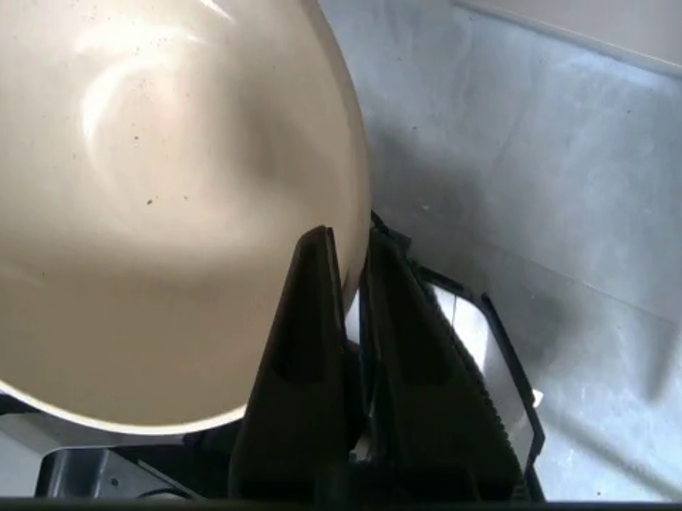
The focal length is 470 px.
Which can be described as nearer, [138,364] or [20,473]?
[138,364]

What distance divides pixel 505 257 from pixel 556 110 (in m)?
0.204

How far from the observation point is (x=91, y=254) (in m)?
0.190

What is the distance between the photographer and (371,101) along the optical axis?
677 millimetres

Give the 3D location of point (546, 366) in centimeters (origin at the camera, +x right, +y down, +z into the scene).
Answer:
(29.0, 15.9, 68.2)

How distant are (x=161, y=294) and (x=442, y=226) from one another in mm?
544

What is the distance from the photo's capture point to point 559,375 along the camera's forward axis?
678 millimetres

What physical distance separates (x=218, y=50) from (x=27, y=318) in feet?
0.412

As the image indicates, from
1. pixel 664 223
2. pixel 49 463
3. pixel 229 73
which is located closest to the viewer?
pixel 229 73

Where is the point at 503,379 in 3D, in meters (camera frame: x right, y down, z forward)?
(0.161, 0.124, 0.476)

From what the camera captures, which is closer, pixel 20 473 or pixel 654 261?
pixel 20 473

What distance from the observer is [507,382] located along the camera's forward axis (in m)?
0.476

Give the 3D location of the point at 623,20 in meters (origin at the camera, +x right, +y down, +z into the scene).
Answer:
(0.271, -0.228, 0.466)

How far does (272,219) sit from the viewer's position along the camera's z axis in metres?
0.178

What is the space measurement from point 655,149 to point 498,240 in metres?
0.212

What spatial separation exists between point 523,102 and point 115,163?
568mm

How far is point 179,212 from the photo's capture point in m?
0.191

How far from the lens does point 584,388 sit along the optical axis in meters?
0.671

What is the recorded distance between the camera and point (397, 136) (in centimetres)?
67.4

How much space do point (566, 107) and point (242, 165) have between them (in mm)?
559

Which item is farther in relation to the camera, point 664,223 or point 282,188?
point 664,223

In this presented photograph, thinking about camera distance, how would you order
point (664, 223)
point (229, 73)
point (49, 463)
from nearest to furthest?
point (229, 73)
point (49, 463)
point (664, 223)

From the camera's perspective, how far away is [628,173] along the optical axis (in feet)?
1.986
